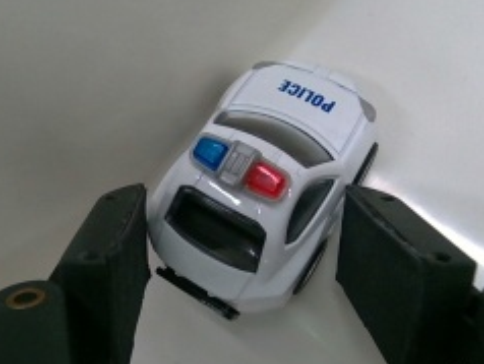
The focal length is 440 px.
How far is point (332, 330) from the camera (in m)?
0.114
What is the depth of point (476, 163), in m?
0.113
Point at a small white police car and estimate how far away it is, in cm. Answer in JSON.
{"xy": [245, 206], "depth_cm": 9.3}
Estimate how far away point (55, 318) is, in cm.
6.2
